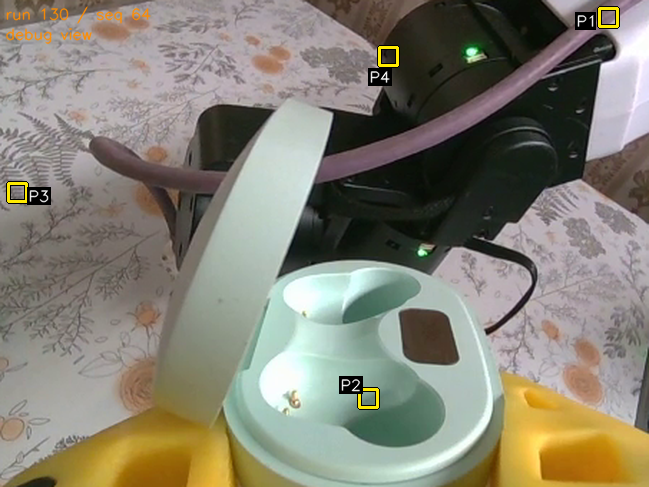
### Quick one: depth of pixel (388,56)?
225 millimetres.

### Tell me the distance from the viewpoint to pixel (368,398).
81 millimetres.

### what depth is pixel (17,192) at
436 millimetres.

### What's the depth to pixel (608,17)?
182 millimetres.

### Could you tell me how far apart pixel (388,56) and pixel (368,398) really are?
176 millimetres.

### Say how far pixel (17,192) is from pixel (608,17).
420 millimetres.

